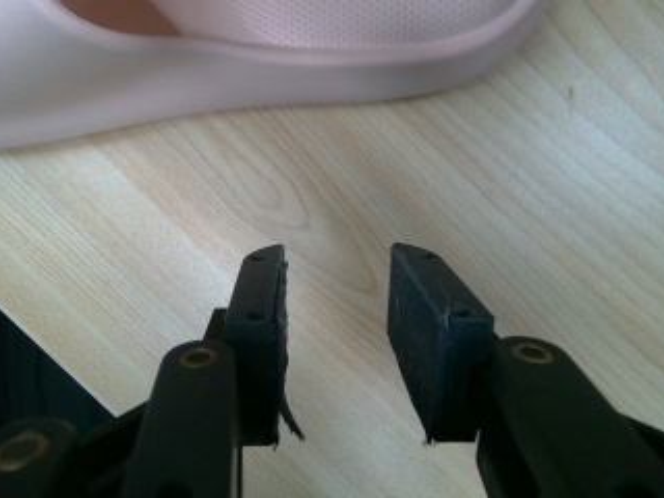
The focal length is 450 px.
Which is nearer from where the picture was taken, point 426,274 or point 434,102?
point 426,274

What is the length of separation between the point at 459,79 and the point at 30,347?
0.265 meters

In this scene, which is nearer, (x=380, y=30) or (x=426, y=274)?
(x=426, y=274)

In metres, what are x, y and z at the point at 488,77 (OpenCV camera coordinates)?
(0.057, -0.063, 0.170)

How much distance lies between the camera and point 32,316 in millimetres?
181

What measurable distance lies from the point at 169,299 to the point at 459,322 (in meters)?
0.139

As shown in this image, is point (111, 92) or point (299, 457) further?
point (299, 457)

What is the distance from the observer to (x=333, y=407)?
0.187 metres

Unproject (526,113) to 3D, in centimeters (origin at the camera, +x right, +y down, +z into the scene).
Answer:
(7.1, -5.0, 17.2)

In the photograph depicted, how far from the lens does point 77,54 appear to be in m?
0.112

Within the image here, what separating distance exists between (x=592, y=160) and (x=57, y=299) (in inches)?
8.59

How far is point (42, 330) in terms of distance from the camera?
0.182 metres

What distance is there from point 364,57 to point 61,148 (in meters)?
0.123

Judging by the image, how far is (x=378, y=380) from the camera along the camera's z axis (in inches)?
7.29

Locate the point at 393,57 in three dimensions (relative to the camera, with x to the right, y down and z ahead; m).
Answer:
(0.020, -0.062, 0.147)

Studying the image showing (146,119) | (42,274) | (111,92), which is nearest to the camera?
(111,92)

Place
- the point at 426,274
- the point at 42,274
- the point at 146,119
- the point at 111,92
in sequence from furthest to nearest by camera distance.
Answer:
the point at 42,274
the point at 146,119
the point at 111,92
the point at 426,274

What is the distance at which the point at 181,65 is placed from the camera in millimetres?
132

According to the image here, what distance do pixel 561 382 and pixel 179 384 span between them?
0.176 feet

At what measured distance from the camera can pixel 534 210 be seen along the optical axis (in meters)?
0.176

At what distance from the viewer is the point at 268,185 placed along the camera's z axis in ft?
0.571

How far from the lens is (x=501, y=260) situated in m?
0.179

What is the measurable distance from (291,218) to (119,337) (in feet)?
0.288
